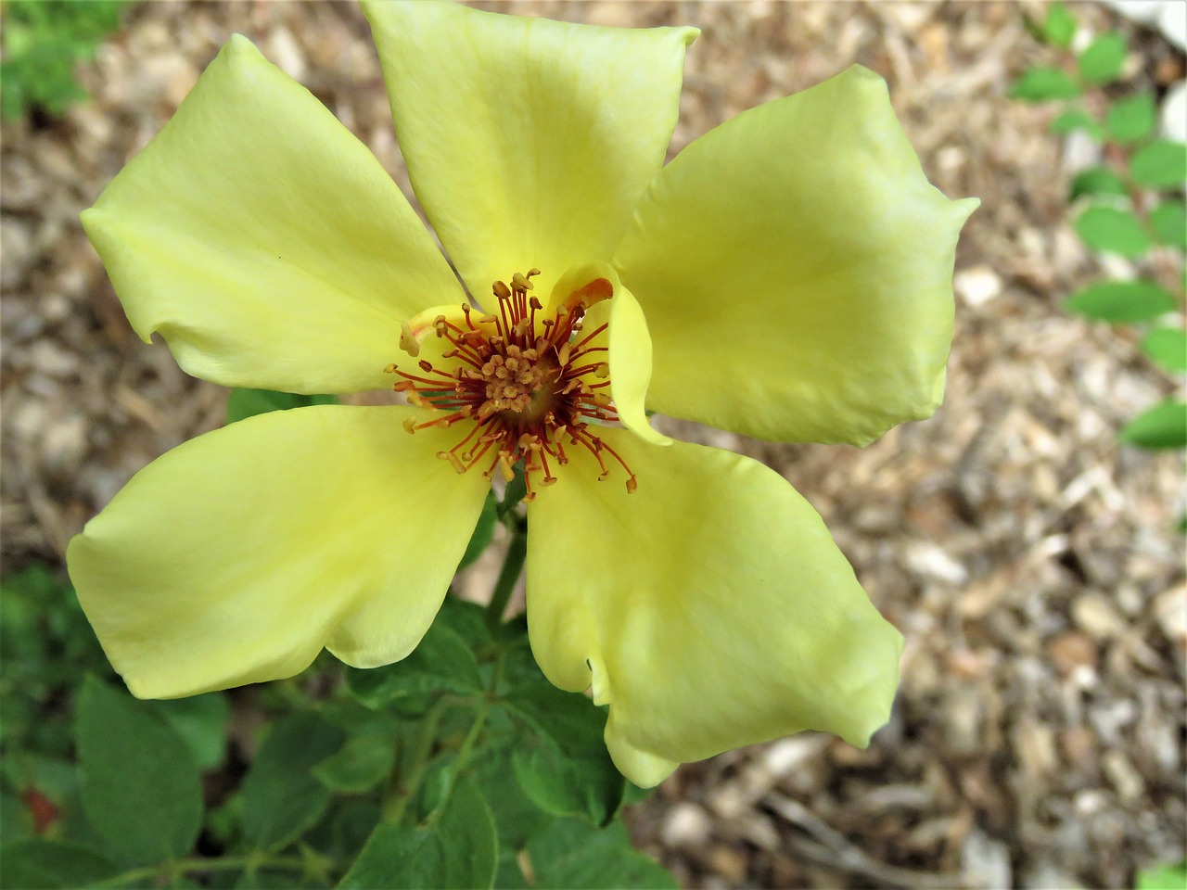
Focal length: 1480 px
[request] From this photo, how wide is the large yellow petal located at (276, 549) in cm?
[reply] 2.3 cm
[request] How wide is the flower center located at (517, 386), for grasping purposes in cm?
[reply] 2.2 cm
[request] Find the depth of the flower center located at (517, 386). Measure in cm.
[reply] 15.2 cm
[request] the green leaf located at (135, 776) vs the large yellow petal located at (276, 549), which is further away
[reply] The green leaf
[request] Please, the length of the green leaf located at (135, 776) in cm?
[reply] 2.5 cm
